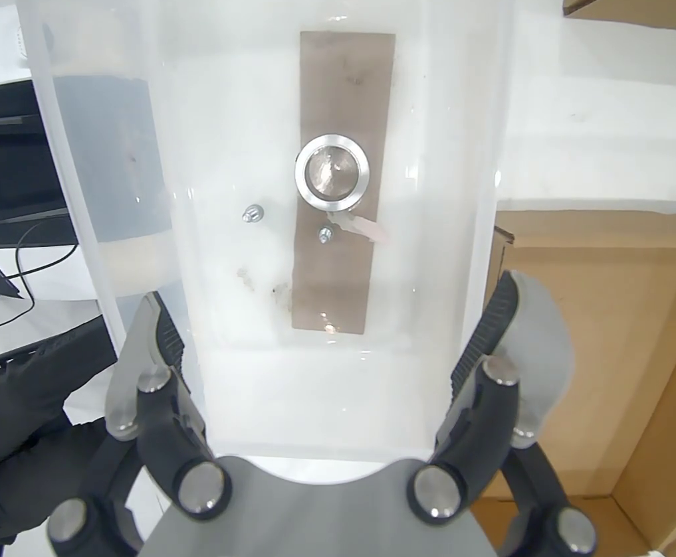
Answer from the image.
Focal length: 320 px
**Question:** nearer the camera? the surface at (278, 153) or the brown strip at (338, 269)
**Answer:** the surface at (278, 153)

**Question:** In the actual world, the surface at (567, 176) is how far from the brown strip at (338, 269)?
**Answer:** 0.170 m

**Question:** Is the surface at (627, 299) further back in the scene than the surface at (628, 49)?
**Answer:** yes

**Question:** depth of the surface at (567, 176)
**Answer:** 0.224 m

